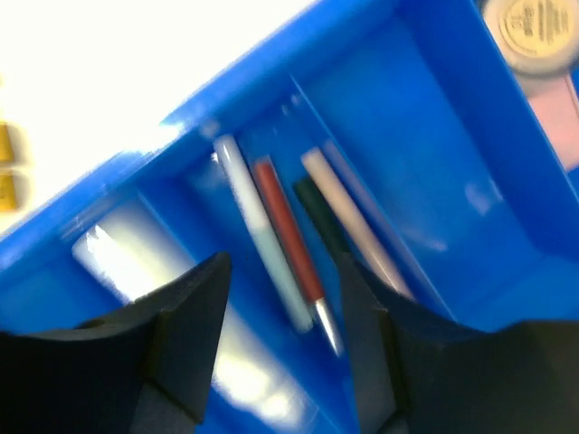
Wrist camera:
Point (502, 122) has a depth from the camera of 19.0 cm.
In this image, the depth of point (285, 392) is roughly 19.5 cm.
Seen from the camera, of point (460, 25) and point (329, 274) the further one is point (329, 274).
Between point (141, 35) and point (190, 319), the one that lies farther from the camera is point (141, 35).
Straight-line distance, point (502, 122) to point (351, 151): 8.3 cm.
